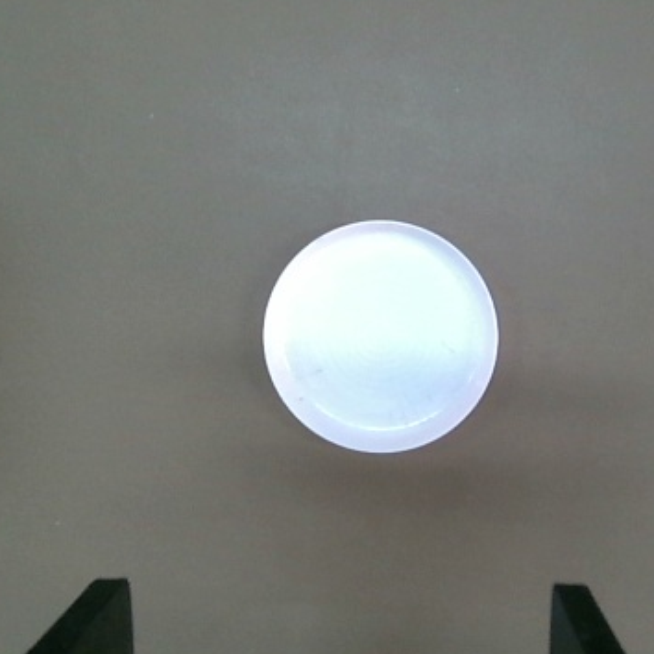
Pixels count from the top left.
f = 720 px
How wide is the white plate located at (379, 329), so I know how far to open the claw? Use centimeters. 18.4 cm.
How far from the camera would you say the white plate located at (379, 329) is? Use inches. 22.5 in.
